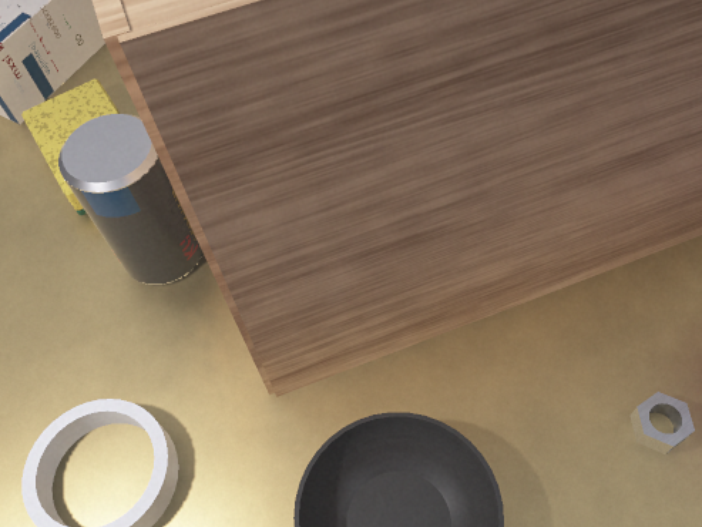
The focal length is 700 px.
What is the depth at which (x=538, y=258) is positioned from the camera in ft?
1.522

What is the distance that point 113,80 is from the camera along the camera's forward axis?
0.671m

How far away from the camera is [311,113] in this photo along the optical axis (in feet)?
0.936

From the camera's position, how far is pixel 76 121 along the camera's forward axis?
1.978 feet

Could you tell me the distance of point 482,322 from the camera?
507mm

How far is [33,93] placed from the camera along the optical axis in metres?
0.647

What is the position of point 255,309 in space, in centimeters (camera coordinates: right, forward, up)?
(-5.2, 38.7, -2.6)

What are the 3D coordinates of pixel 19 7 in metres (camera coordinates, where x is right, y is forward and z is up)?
(-0.285, 0.622, 0.219)

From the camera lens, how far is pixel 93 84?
24.63 inches

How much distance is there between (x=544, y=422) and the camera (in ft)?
1.522

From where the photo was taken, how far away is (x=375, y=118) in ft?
0.989
